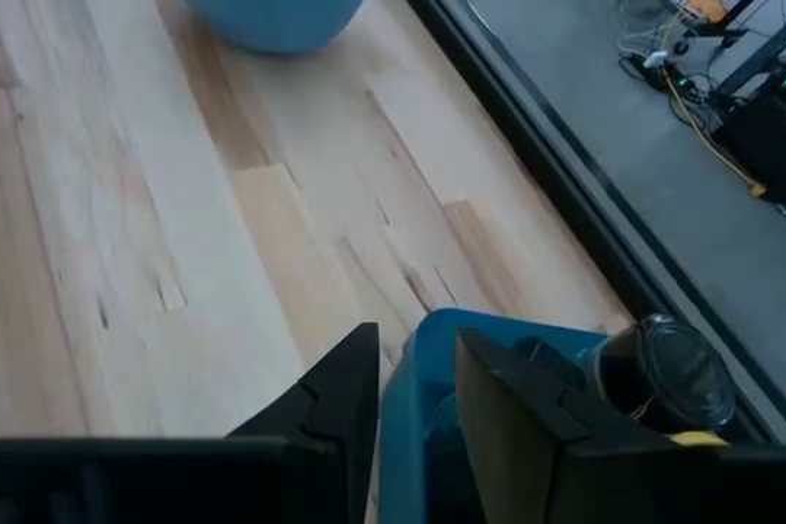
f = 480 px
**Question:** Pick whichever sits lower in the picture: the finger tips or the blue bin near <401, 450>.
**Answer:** the blue bin near <401, 450>

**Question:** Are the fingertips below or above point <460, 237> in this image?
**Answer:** below

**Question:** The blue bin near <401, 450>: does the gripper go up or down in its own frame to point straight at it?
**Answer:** down

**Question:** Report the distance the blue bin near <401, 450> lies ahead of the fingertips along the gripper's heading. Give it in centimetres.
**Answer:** 5.5

